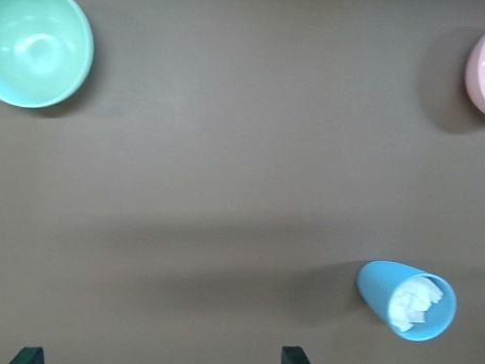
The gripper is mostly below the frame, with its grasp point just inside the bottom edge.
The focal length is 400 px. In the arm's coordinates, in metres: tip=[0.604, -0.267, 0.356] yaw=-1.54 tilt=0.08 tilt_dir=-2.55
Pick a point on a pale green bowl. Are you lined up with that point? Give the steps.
Pale green bowl: at (27, 32)
Spot straight below the gripper: (170, 209)
Error right in the picture ≈ -0.161 m
Error up in the picture ≈ 0.217 m
Picture right, in the arm's axes = (cos(yaw), sin(yaw)) = (cos(-1.54), sin(-1.54)) = (0.031, -1.000)
Picture up, in the arm's axes = (-sin(yaw), cos(yaw)) = (1.000, 0.031)
Move = error right × picture right + error up × picture up = -0.161 × (0.031, -1.000) + 0.217 × (1.000, 0.031) = (0.212, 0.168) m
Goal = tip + move = (0.604, -0.267) + (0.212, 0.168) = (0.816, -0.099) m
Length of the move = √(0.212² + 0.168²) = 0.270 m
Lined up (within 0.02 m)? 0.270 ≥ 0.02, so no
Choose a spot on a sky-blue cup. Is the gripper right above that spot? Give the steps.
Sky-blue cup: at (380, 277)
Spot straight below the gripper: (170, 209)
Error right in the picture ≈ 0.257 m
Error up in the picture ≈ -0.084 m
Picture right, in the arm's axes = (cos(yaw), sin(yaw)) = (cos(-1.54), sin(-1.54)) = (0.031, -1.000)
Picture up, in the arm's axes = (-sin(yaw), cos(yaw)) = (1.000, 0.031)
Move = error right × picture right + error up × picture up = 0.257 × (0.031, -1.000) + (-0.084) × (1.000, 0.031) = (-0.076, -0.260) m
Goal = tip + move = (0.604, -0.267) + (-0.076, -0.260) = (0.528, -0.527) m
Length of the move = √((-0.076)² + (-0.260)²) = 0.271 m
Lined up (within 0.02 m)? 0.271 ≥ 0.02, so no
